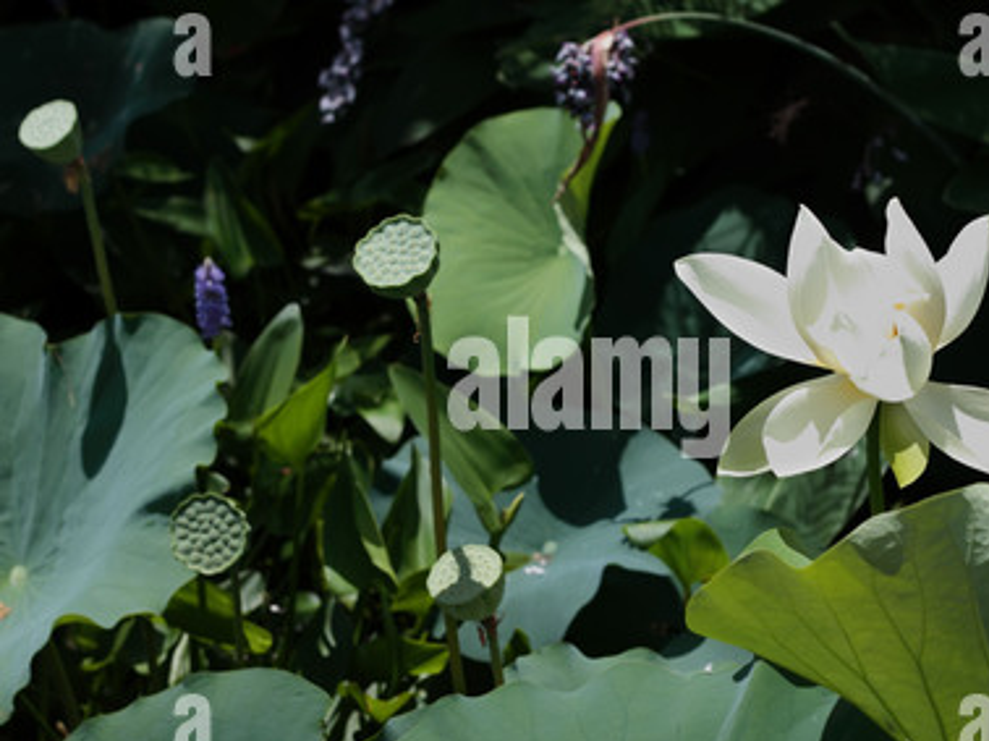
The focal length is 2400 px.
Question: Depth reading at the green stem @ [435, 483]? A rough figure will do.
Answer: About 1.6 metres

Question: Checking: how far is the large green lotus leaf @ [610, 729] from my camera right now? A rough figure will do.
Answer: About 1.5 metres

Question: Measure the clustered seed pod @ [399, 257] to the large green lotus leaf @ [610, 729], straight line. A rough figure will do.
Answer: About 0.3 metres

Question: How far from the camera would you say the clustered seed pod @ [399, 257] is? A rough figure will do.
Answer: About 1.5 metres

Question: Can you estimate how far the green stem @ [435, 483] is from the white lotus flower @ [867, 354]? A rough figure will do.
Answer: About 0.3 metres

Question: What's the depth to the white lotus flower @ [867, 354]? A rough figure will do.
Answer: About 1.4 metres

